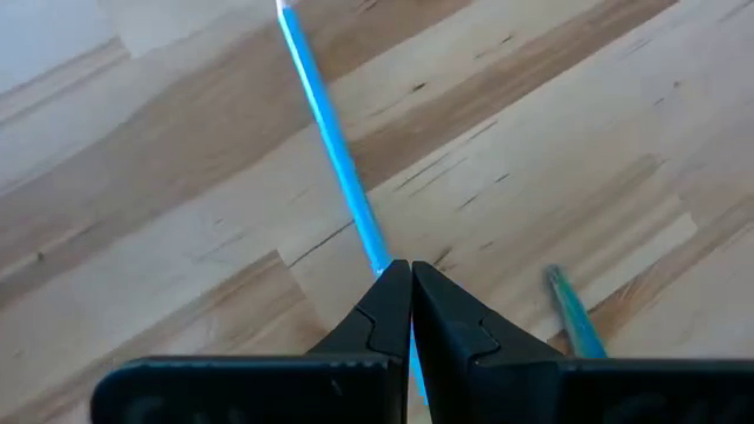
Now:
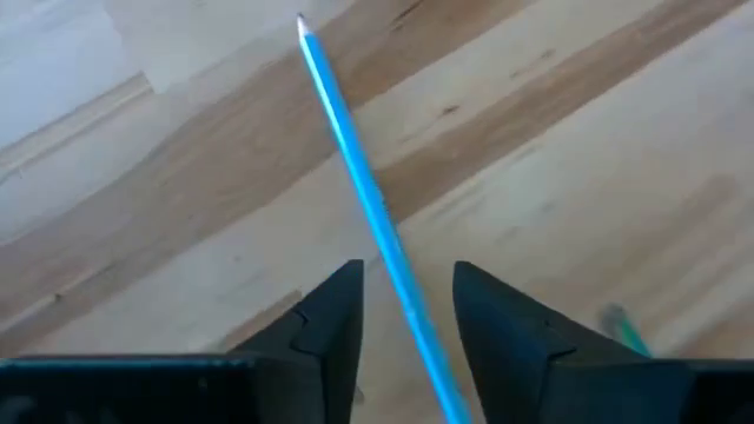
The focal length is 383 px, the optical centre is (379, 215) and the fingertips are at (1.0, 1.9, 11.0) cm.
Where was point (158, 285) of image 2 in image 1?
[140, 243]
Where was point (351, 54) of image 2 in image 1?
[326, 30]
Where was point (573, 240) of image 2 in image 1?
[522, 208]
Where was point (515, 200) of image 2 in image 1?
[473, 172]
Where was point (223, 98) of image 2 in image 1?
[202, 66]
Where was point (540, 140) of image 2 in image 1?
[497, 119]
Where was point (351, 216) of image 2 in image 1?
[326, 183]
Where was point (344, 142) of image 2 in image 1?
[320, 116]
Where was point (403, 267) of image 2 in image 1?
[372, 230]
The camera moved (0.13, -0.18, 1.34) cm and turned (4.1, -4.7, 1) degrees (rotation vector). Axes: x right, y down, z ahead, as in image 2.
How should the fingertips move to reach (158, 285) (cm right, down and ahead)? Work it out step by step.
Match in image 1: (140, 243)
Lens distortion: small
With the camera's turn undone = (140, 243) rotated by (-4.1, 4.7, -1) degrees = (181, 273)
Shift in x = 181 - 158 = 23 px
Pixels from centre = 181 - 379 = -198 px
Depth = (focal length * move right - pixels from centre * move ahead) / shift = (383 * 0.13 - (-198) * 1.34) / 23 = (49.79 - (-265.32)) / 23 = 315.11 / 23 = 13.7 cm
Right of the camera = (x - centre x) * depth / focal length = (158 - 379) * 13.7 / 383 = -7.9 cm
Down from the camera = (y - centre y) * depth / focal length = (285 - 215) * 13.7 / 383 = 2.5 cm
From the fingertips = (right, down, depth) - fingertips = (-7.9, 2.5, 13.7) - (1.0, 1.9, 11.0) = (-8.9, 0.6, 2.7) cm
Between the fingers? no
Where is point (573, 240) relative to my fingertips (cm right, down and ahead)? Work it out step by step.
Match in image 1: (522, 208)
Lens distortion: small
With the camera's turn undone = (522, 208) rotated by (-4.1, 4.7, -1) degrees = (559, 233)
Shift in x = 559 - 573 = -14 px
Pixels from centre = 559 - 379 = 180 px
Depth = (focal length * move right - pixels from centre * move ahead) / shift = (383 * 0.13 - 180 * 1.34) / (-14) = (49.79 - 241.2) / (-14) = -191.41 / (-14) = 13.7 cm
Right of the camera = (x - centre x) * depth / focal length = (573 - 379) * 13.7 / 383 = 6.9 cm
Down from the camera = (y - centre y) * depth / focal length = (240 - 215) * 13.7 / 383 = 0.9 cm
From the fingertips = (right, down, depth) - fingertips = (6.9, 0.9, 13.7) - (1.0, 1.9, 11.0) = (5.9, -1.0, 2.7) cm
Between the fingers? no
